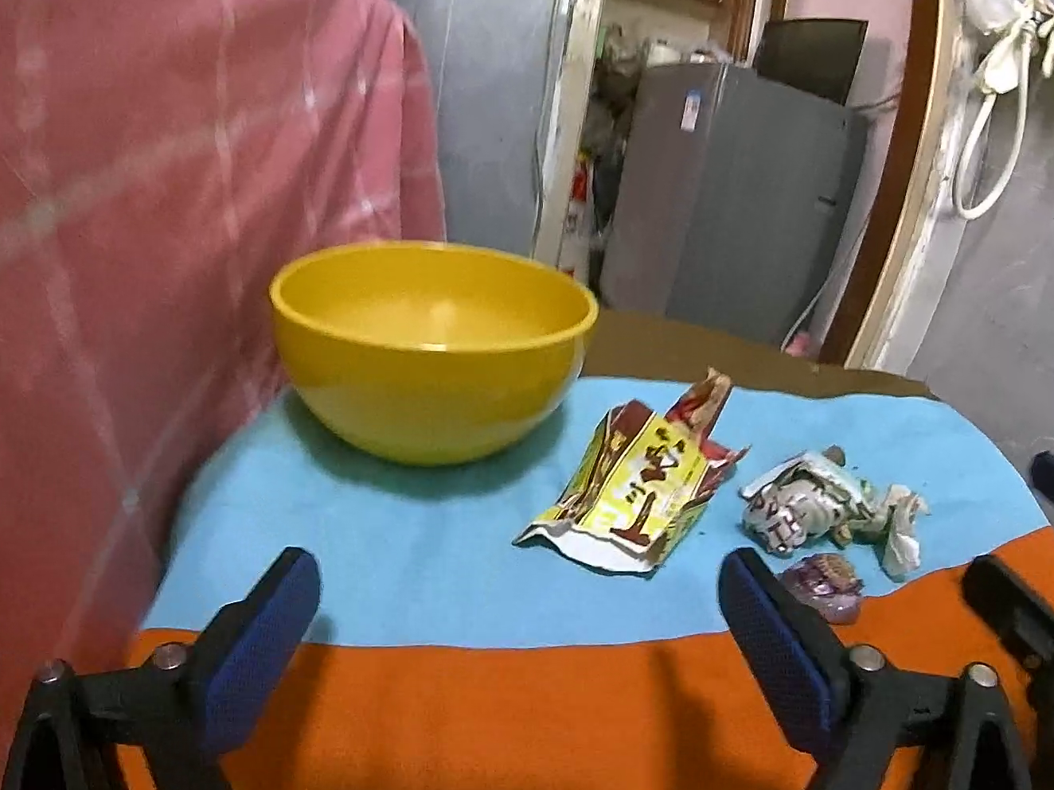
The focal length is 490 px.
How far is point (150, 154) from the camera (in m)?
0.10
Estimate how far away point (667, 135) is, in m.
1.06
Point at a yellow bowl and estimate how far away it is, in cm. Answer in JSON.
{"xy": [425, 353], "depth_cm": 14.2}
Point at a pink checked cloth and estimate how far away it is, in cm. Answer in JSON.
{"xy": [111, 292], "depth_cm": 10.5}
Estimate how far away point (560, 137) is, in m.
0.60
